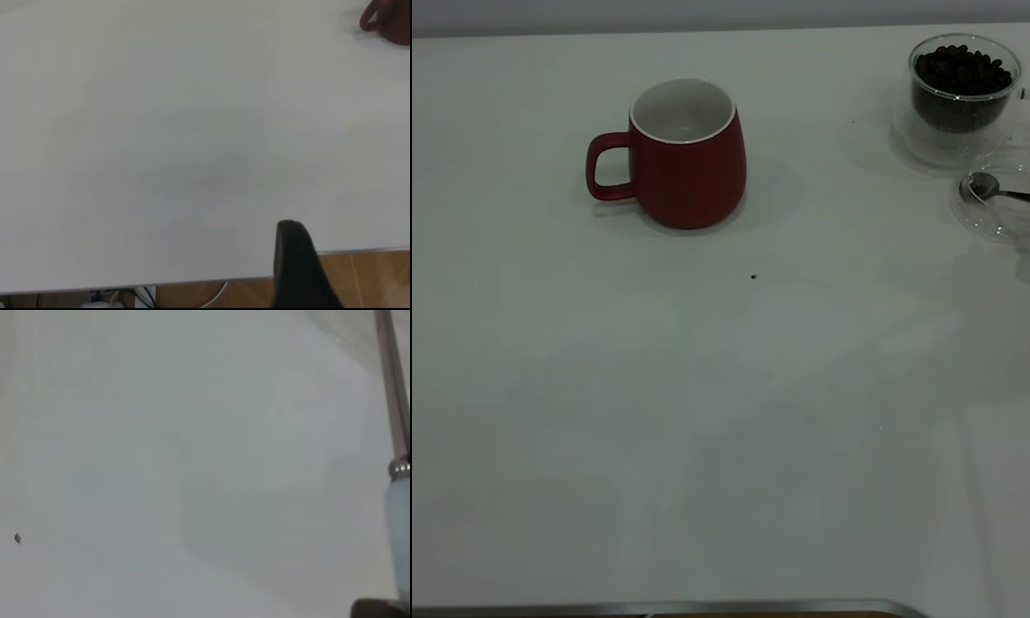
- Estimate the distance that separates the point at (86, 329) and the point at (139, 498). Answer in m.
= 0.059
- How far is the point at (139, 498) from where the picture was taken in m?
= 0.247
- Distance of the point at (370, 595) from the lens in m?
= 0.202
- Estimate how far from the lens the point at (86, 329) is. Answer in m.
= 0.239
